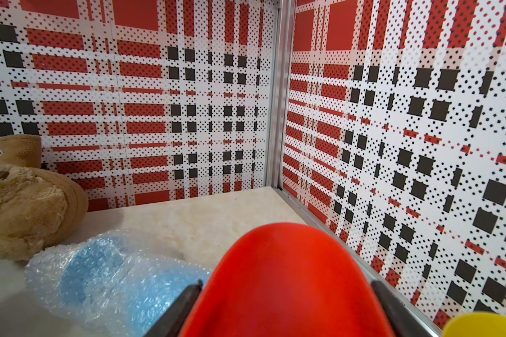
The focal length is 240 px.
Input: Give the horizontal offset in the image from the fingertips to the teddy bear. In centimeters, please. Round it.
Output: left 34 centimeters
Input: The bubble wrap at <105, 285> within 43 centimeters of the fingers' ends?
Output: yes
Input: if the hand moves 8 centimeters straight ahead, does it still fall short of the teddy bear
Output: yes
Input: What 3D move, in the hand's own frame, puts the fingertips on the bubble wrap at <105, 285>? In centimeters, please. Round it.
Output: left 17 centimeters, then down 11 centimeters, then forward 10 centimeters
